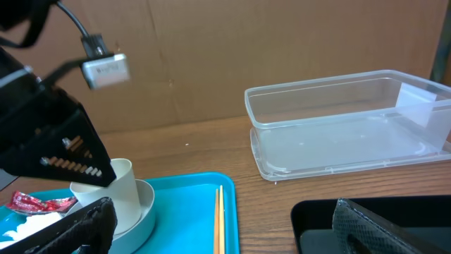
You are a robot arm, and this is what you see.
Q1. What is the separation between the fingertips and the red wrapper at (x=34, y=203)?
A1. 425 millimetres

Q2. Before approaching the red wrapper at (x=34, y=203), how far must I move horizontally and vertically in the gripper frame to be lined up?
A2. 312 millimetres to the left, 198 millimetres down

